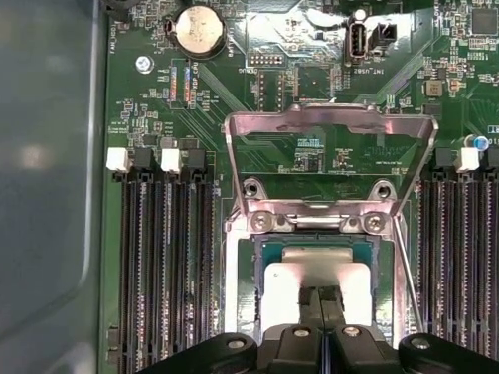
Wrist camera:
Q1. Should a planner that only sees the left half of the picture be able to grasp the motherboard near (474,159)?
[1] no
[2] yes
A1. [1]

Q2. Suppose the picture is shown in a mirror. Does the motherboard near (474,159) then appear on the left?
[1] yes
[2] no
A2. [1]

